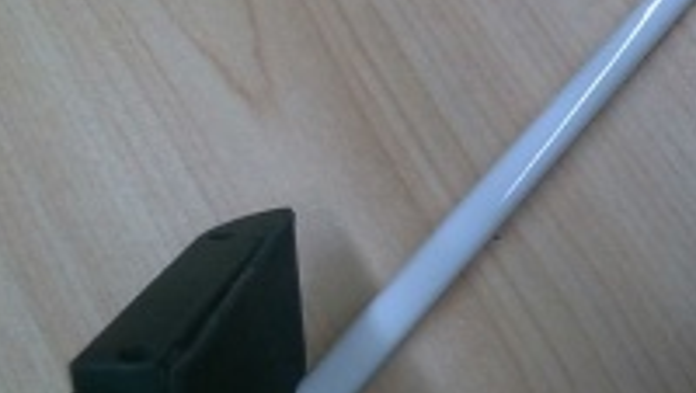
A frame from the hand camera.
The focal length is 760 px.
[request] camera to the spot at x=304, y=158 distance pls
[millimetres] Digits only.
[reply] 114
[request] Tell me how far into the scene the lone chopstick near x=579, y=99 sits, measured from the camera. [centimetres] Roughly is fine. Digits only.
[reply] 11
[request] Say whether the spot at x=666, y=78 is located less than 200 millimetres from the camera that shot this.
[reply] yep
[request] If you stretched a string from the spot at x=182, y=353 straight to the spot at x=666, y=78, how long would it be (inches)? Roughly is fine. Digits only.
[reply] 3
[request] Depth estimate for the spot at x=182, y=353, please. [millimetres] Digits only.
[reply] 65
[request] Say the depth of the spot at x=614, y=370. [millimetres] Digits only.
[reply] 97
